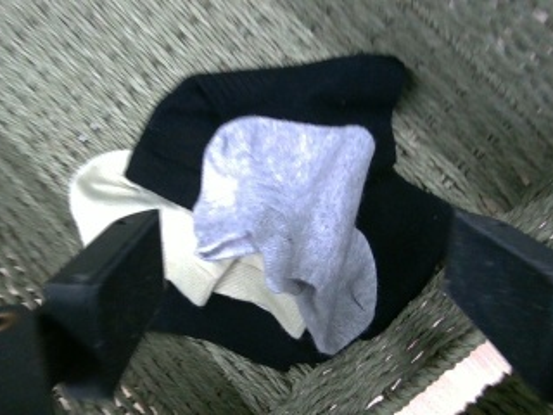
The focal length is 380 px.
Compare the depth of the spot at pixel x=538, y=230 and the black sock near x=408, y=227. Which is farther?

black sock near x=408, y=227

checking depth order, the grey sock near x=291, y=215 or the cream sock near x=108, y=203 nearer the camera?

grey sock

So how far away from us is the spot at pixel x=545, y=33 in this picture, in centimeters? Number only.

14

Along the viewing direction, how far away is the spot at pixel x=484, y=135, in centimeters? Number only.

19

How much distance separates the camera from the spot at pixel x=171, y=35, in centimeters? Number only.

21

